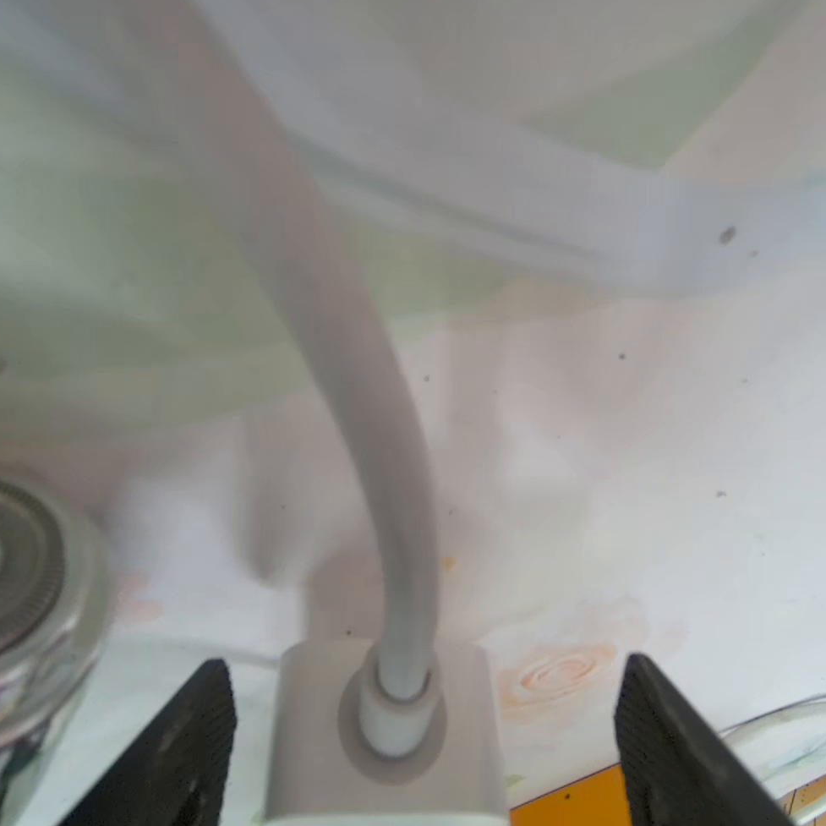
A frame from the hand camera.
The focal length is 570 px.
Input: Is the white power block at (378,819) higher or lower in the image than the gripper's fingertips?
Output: lower
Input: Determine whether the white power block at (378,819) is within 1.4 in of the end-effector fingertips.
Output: yes
